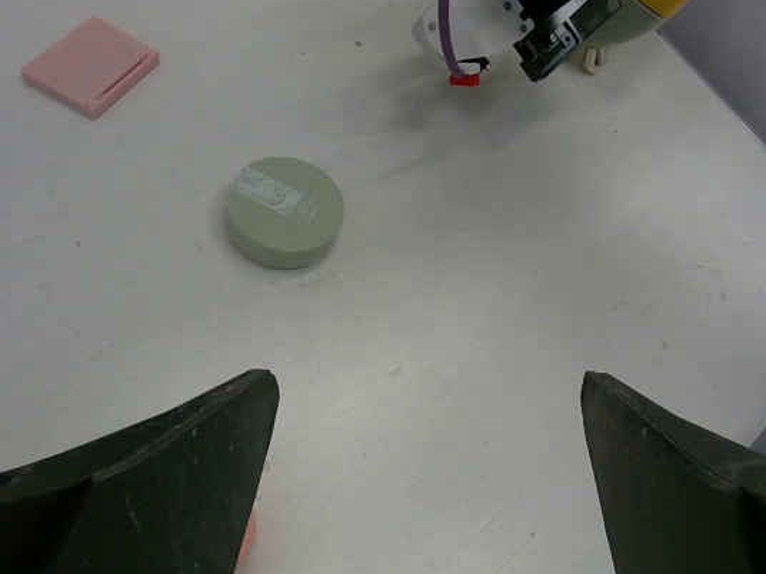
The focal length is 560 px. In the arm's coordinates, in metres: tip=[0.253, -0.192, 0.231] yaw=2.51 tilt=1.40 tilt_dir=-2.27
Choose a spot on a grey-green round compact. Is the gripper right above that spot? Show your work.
Grey-green round compact: at (286, 212)
Going straight down, the gripper lands at: (314, 516)
Offset right in the image: about -0.046 m
Offset up in the image: about 0.186 m
Image right, in the arm's axes = (cos(yaw), sin(yaw)) = (cos(2.51), sin(2.51)) = (-0.807, 0.590)
Image up, in the arm's axes = (-sin(yaw), cos(yaw)) = (-0.590, -0.807)
Move = offset right * image right + offset up * image up = -0.046 * (-0.807, 0.590) + 0.186 * (-0.590, -0.807) = (-0.073, -0.177) m
Target = tip + move = (0.253, -0.192) + (-0.073, -0.177) = (0.180, -0.369) m
Length of the move = sqrt((-0.073)^2 + (-0.177)^2) = 0.191 m
Lined up (within 0.02 m)? 0.191 >= 0.02, so no
